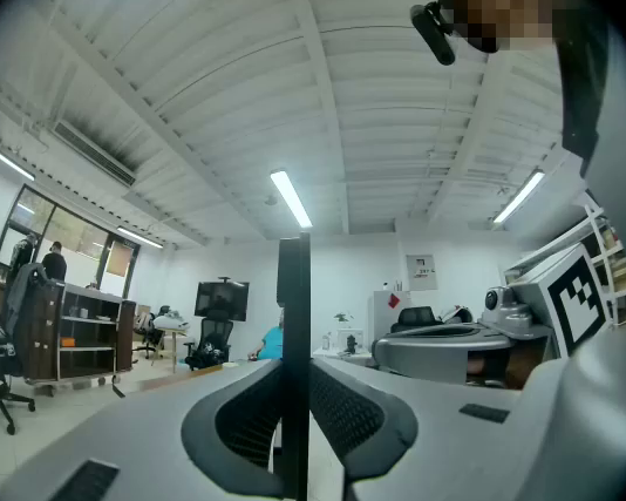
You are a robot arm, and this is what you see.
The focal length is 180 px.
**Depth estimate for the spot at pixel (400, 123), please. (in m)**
approx. 1.559m

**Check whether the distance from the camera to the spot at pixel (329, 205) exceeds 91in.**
yes

